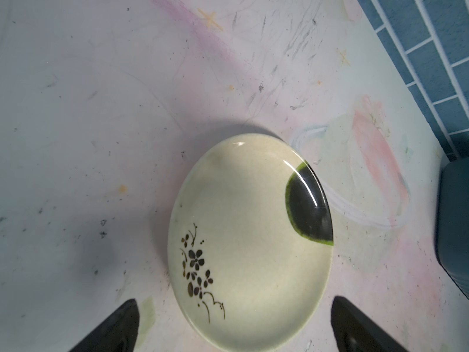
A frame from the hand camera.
How should I move, left or right, to get my gripper in line with the cream plate at pixel (250,243)?
a. right b. left
Answer: a
Going 100 mm along the direction the fingers point: short of the cream plate at pixel (250,243) still?
a. No b. Yes
Answer: a
